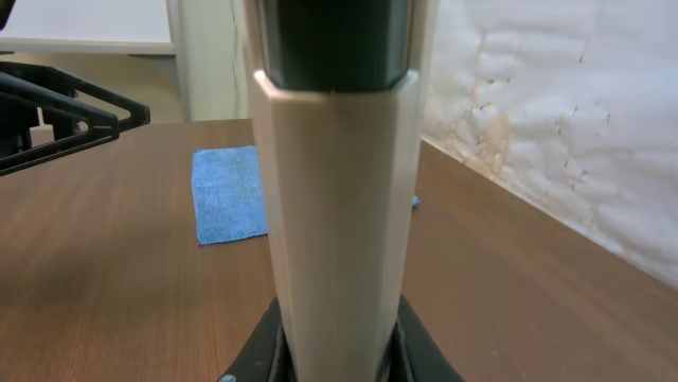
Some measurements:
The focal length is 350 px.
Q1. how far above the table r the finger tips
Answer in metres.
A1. The tool tip's height over the table is 0.181 meters.

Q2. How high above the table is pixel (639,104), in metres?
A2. Measured up from the table, pixel (639,104) is at 0.177 meters.

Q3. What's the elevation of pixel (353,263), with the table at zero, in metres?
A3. Relative to the table, the height of pixel (353,263) is 0.219 meters.

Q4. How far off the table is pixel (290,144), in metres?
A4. Measured up from the table, pixel (290,144) is at 0.240 meters.

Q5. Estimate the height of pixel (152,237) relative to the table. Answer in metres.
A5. Pixel (152,237) is 0.000 meters above the table.

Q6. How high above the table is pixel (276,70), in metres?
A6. Pixel (276,70) is 0.249 meters above the table.

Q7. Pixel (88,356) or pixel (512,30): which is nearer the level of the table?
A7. Of pixel (88,356) and pixel (512,30), pixel (88,356) is lower.

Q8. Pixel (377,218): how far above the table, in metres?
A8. Relative to the table, the height of pixel (377,218) is 0.228 meters.

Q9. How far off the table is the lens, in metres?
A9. The lens's height over the table is 0.257 meters.

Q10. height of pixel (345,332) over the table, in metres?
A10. Pixel (345,332) is 0.202 meters above the table.

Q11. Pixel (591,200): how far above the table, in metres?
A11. Measured up from the table, pixel (591,200) is at 0.047 meters.

